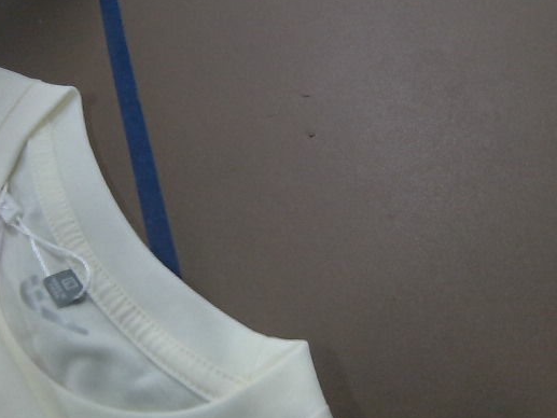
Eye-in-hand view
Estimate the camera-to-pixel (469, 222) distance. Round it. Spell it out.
Nineteen centimetres.
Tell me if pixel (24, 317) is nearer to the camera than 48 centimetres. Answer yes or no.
Yes.
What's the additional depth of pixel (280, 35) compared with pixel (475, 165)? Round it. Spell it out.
Five centimetres.
